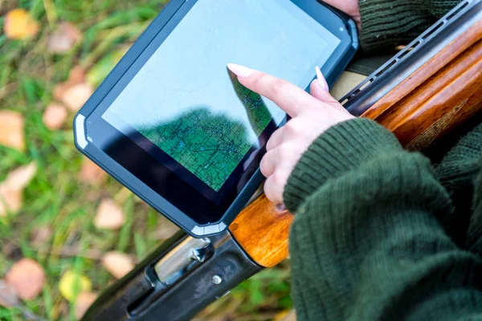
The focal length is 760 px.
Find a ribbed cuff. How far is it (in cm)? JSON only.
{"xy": [336, 156], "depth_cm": 55.0}
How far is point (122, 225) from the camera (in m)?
0.92
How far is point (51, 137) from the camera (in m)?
0.92
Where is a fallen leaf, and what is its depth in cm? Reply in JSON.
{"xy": [26, 278], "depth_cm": 89.9}
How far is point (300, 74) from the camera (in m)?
0.66
